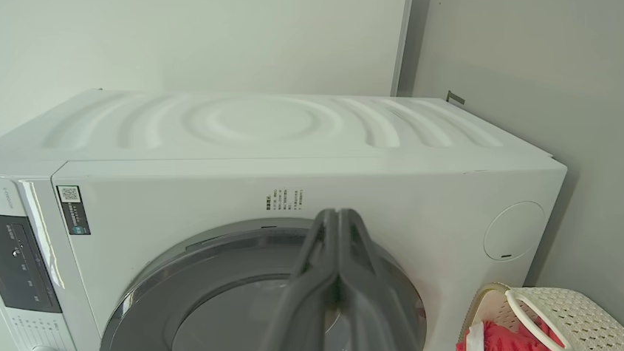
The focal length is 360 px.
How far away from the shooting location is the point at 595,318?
43.5 centimetres

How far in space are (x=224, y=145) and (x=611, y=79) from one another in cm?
53.3

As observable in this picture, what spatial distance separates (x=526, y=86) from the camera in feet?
2.047

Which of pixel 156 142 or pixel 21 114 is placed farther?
pixel 21 114

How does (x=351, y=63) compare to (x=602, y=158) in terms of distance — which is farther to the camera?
(x=351, y=63)

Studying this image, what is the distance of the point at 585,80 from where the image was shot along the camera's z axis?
1.709 feet

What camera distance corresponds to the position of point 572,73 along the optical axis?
540 millimetres

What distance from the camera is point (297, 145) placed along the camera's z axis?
1.673 feet

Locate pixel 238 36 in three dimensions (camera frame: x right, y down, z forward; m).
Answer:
(-0.182, -0.346, 0.946)

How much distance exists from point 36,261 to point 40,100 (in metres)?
0.694

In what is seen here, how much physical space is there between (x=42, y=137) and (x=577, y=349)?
29.13 inches

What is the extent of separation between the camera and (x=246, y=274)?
0.469 m

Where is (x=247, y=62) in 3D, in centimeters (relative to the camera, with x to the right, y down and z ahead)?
(-16.6, -29.2, 97.4)

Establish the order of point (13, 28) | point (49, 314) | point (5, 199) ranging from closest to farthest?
point (5, 199) < point (49, 314) < point (13, 28)

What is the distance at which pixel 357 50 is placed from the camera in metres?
0.982

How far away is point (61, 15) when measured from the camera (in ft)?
2.919

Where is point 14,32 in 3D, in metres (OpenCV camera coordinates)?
(-0.708, -0.340, 0.893)

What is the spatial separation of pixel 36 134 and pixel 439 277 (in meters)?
0.617

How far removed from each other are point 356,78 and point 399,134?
462 mm

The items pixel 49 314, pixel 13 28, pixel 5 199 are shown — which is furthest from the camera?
pixel 13 28

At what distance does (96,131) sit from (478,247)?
0.577 meters

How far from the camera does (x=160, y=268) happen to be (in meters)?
0.438

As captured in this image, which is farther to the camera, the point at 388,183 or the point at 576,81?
the point at 576,81
